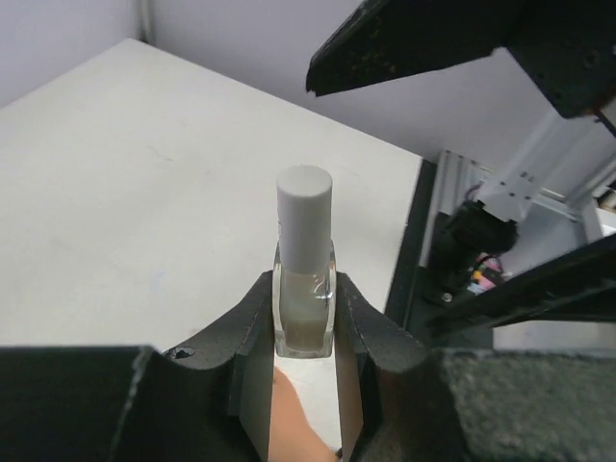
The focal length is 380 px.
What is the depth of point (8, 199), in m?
0.519
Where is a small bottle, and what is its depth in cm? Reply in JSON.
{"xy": [304, 262], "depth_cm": 11.5}
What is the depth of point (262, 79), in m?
0.855
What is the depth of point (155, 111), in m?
0.698
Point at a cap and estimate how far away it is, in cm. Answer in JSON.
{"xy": [304, 185], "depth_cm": 10.2}
